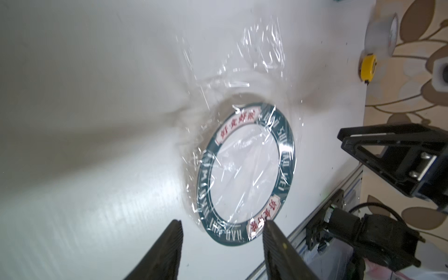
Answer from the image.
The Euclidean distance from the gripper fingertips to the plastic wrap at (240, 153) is 120 mm.
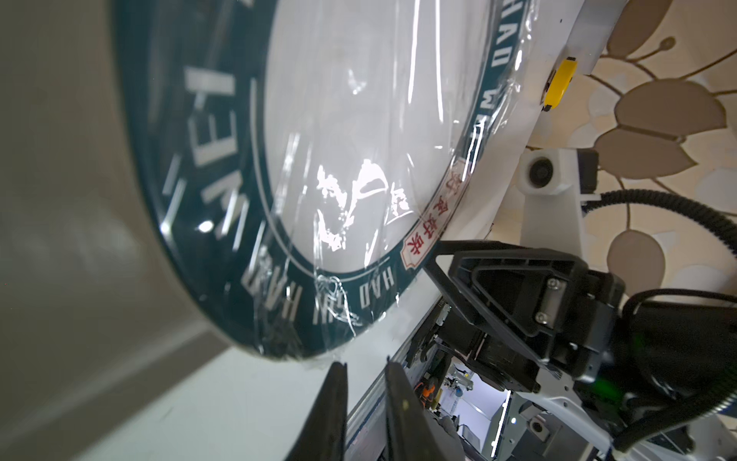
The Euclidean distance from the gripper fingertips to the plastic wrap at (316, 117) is 84 mm.
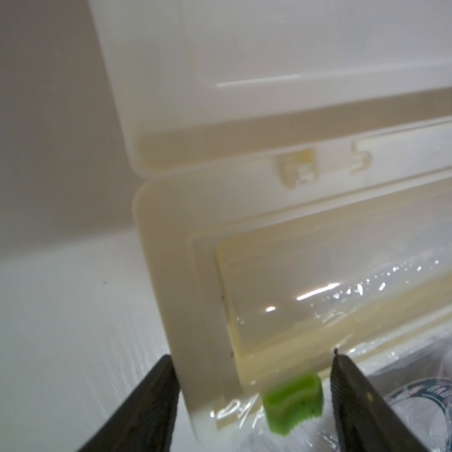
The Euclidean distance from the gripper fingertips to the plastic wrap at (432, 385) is 236 mm.
